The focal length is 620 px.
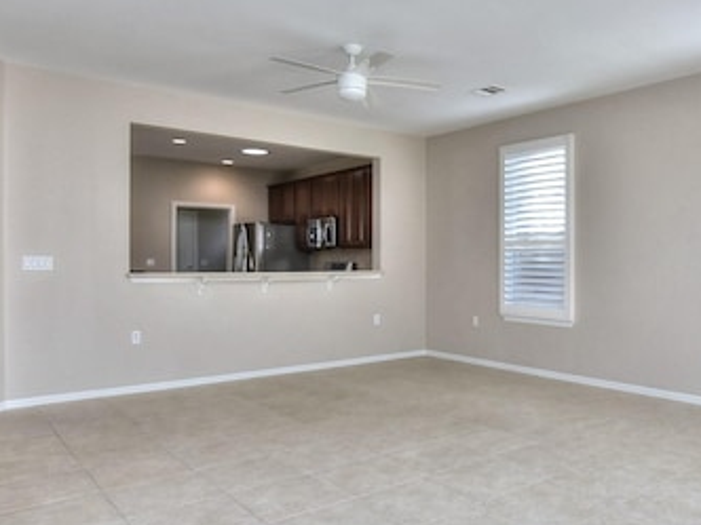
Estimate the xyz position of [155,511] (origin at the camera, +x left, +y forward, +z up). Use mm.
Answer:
(868, 3022, -1150)

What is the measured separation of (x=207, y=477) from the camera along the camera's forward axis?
3.46 metres

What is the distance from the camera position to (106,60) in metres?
5.05

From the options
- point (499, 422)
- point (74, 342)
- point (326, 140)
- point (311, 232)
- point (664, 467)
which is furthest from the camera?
point (311, 232)

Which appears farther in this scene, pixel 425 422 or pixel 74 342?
pixel 74 342

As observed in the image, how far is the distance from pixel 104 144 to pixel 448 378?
12.0 feet

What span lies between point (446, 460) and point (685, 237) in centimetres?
280

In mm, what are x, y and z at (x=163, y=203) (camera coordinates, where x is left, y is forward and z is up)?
(2492, 9191, 803)

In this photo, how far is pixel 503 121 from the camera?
21.1 feet

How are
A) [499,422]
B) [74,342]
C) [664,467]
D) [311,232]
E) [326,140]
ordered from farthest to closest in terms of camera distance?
[311,232]
[326,140]
[74,342]
[499,422]
[664,467]

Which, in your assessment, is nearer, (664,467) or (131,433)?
(664,467)

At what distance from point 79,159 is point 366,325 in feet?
10.6

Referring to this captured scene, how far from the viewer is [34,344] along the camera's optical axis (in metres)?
5.37

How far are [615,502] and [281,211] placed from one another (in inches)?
291

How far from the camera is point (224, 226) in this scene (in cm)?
965

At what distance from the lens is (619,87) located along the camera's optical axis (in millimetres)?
5095

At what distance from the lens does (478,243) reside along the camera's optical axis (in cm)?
673

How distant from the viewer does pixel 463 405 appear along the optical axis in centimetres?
484

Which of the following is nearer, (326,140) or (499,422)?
(499,422)

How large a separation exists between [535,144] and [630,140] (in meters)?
1.05

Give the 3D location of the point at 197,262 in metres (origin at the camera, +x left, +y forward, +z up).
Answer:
(2.13, 9.53, -0.02)

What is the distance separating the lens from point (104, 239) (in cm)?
567

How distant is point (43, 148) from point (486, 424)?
160 inches
